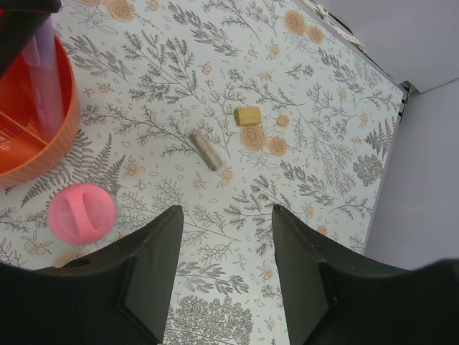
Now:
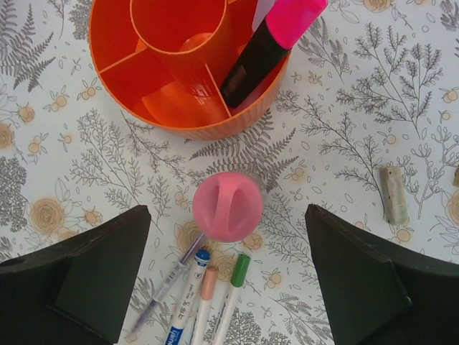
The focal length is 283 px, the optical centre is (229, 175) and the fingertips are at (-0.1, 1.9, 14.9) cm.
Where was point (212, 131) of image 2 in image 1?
[29, 169]
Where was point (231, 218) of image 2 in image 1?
[91, 218]
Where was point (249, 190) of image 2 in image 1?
[94, 190]
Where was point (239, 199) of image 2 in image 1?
[90, 202]
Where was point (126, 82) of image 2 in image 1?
out of view
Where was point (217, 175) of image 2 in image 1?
[60, 194]
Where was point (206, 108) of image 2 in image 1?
[14, 151]
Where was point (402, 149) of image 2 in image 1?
[196, 116]
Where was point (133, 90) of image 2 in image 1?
out of view
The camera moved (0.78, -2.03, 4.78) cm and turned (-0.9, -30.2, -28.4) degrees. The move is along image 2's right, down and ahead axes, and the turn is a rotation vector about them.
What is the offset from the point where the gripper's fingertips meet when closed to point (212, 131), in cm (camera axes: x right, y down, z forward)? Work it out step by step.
Same point in image 1: (29, 169)
Lens distortion: too large to triangulate
Depth ≈ 21.4 cm
Right of the camera = (x - centre x) × depth / focal length = (212 - 229) × 21.4 / 283 = -1.3 cm
Down from the camera = (y - centre y) × depth / focal length = (131 - 175) × 21.4 / 283 = -3.3 cm
From the fingertips = (right, down, depth) - fingertips = (-1.3, -3.3, 21.4) - (-0.1, 1.9, 14.9) = (-1.2, -5.2, 6.5) cm
Between the fingers? no
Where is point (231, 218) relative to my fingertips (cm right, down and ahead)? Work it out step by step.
Same point in image 1: (91, 218)
Lens distortion: small
Corrected for the turn = (91, 218) rotated by (0.9, 30.2, 28.4) degrees = (242, 180)
Disparity in y = 180 - 218 = -38 px
Pixels from centre = 180 - 175 = 5 px
Depth = (focal length × move down - pixels from centre × move ahead) / disparity = (283 × (-2.03) - 5 × 4.78) / (-38) = (-574.49 - 23.9) / (-38) = -598.39 / (-38) = 15.7 cm
Right of the camera = (x - centre x) × depth / focal length = (231 - 229) × 15.7 / 283 = 0.1 cm
Down from the camera = (y - centre y) × depth / focal length = (218 - 175) × 15.7 / 283 = 2.4 cm
From the fingertips = (right, down, depth) - fingertips = (0.1, 2.4, 15.7) - (-0.1, 1.9, 14.9) = (0.2, 0.5, 0.8) cm
Between the fingers? yes
